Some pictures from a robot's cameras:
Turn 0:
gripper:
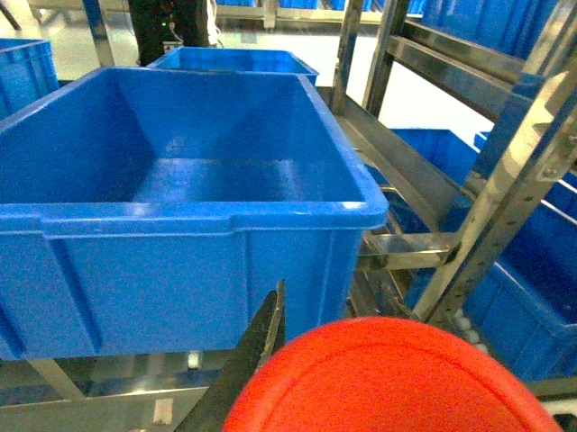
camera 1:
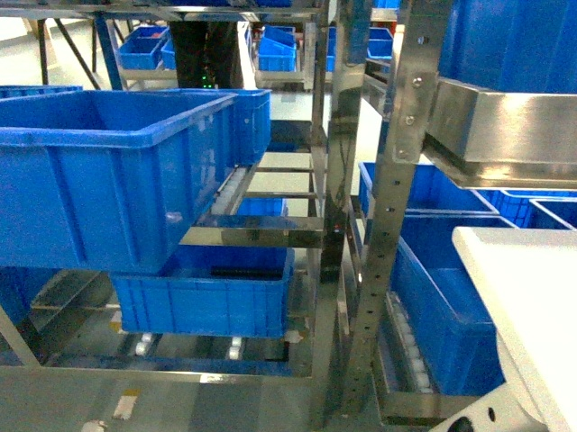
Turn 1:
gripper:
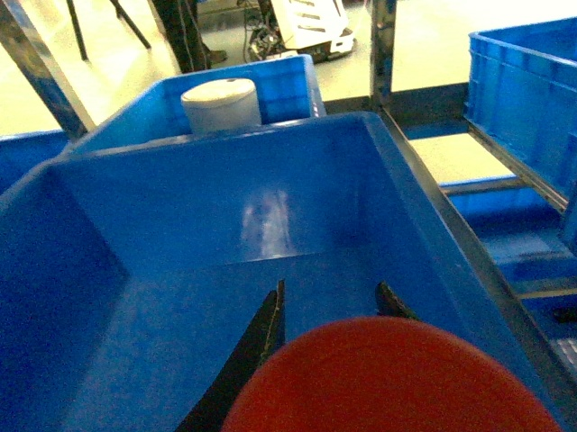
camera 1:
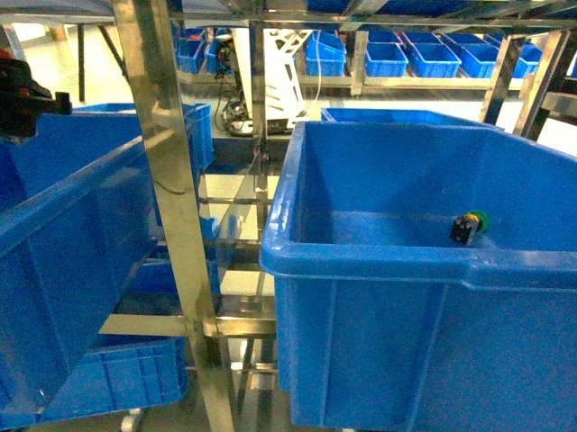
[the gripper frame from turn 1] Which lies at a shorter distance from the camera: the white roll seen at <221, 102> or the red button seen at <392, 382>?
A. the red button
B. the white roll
A
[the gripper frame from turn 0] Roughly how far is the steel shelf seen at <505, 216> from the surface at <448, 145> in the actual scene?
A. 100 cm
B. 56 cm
A
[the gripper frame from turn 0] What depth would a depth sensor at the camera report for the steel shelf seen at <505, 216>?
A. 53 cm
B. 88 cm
A
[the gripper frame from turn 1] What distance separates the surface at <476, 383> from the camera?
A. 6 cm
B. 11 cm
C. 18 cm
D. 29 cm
A
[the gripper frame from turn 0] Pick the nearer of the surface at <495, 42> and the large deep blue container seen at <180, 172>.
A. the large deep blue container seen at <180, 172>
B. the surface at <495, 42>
A
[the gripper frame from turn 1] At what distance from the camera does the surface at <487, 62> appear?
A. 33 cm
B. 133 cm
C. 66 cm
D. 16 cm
C
